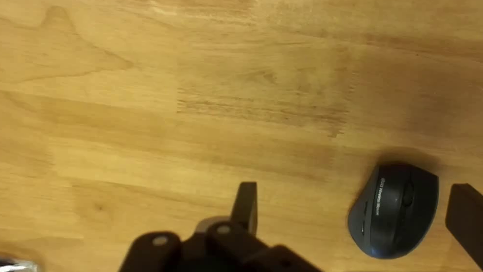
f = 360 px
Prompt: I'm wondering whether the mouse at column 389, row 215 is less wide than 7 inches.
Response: Yep

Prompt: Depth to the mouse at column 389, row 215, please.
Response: 298 millimeters

